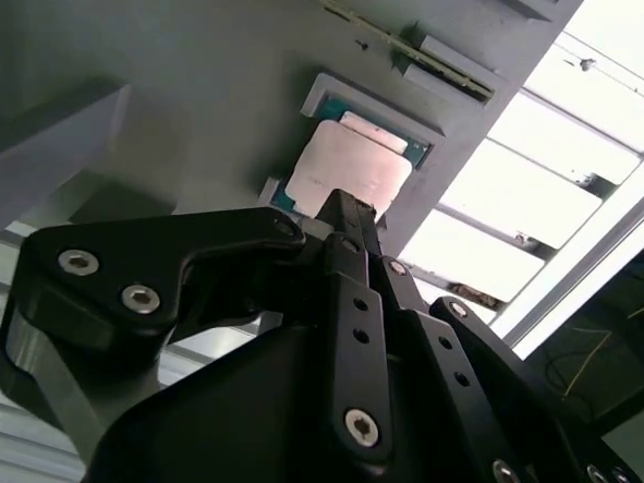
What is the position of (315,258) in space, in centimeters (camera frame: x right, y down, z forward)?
(-0.2, 0.5, 12.0)

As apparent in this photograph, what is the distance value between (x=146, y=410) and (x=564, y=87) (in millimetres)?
193

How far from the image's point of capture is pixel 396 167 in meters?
0.175

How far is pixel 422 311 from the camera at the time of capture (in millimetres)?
114

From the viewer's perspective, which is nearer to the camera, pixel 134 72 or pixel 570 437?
pixel 570 437

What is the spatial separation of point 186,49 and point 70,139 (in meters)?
0.056

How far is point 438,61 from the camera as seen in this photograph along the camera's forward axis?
146 mm

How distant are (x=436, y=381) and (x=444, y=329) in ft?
0.069

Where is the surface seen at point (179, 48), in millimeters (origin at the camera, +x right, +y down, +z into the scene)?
(-56, -76, 167)

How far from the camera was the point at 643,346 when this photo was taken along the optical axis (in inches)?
48.06

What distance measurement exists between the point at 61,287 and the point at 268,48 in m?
0.131

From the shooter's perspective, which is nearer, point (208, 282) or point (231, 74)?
point (208, 282)

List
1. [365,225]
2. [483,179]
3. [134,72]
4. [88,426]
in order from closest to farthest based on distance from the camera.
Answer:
1. [88,426]
2. [365,225]
3. [134,72]
4. [483,179]

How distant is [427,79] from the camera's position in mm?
148

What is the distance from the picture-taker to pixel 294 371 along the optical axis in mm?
80

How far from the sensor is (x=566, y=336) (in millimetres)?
1335

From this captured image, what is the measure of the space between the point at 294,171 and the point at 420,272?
93 mm

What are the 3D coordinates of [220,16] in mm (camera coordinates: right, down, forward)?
(-38, -85, 161)

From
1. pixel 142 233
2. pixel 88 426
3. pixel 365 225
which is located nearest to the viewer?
pixel 88 426

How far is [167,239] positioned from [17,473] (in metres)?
0.397

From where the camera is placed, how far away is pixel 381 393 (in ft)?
0.241

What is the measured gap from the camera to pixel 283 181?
0.184 metres

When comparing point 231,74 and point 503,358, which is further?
point 231,74
